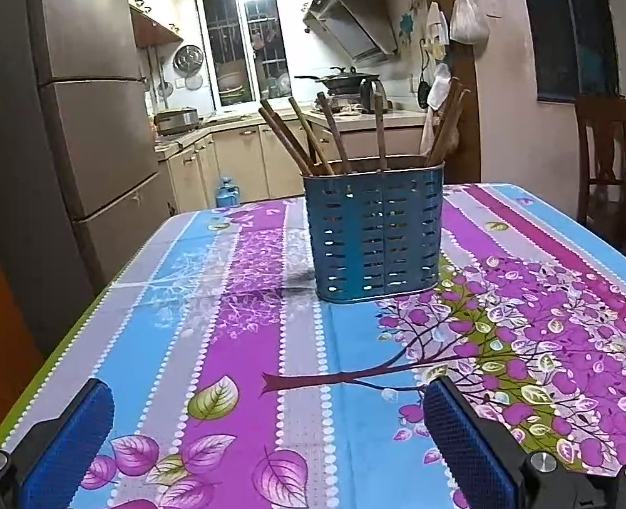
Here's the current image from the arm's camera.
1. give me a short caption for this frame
Robot gripper facing a kitchen table
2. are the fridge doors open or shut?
The fridge doors are shut.
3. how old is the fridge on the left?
can't tell from a photo
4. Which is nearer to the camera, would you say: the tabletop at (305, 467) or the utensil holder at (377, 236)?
tabletop
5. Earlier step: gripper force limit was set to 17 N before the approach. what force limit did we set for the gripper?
The gripper force limit was set to 17 N.
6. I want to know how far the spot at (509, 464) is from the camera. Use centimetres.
6.7
